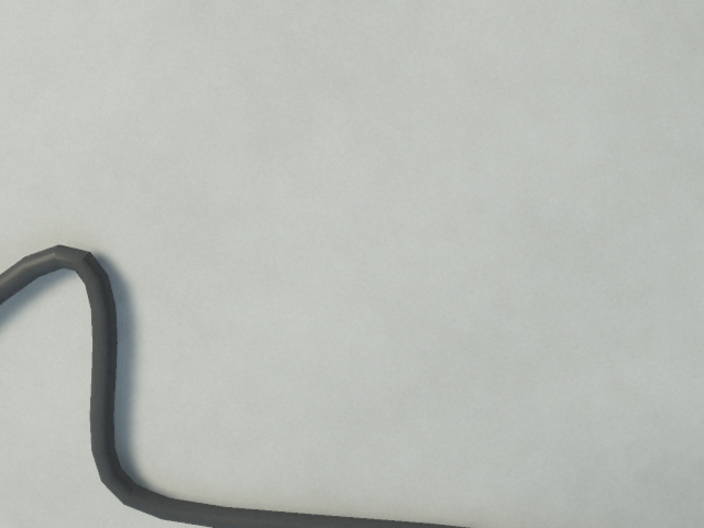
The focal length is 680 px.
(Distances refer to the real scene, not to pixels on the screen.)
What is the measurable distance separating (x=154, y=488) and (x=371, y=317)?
0.308 feet

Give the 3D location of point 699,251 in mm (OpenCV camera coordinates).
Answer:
(102, -4, 195)

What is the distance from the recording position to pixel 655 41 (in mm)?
178

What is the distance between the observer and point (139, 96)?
0.190 meters

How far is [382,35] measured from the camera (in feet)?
0.596

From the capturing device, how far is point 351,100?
0.614ft

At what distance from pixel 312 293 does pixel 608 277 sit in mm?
88

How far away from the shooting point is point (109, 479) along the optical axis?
0.723ft

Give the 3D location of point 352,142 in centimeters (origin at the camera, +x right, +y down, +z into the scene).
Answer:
(0.0, -3.4, 19.1)

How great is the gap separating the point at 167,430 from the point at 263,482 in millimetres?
35

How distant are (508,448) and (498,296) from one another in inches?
2.08

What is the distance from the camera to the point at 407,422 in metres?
0.217

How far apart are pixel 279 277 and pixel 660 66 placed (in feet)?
0.400

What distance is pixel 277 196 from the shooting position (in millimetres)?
197

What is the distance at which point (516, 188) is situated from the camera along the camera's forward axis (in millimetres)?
192

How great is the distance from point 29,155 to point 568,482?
7.58 inches

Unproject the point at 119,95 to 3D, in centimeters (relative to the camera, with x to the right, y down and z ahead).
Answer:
(-6.3, -4.6, 19.0)

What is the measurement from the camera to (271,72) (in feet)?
0.611
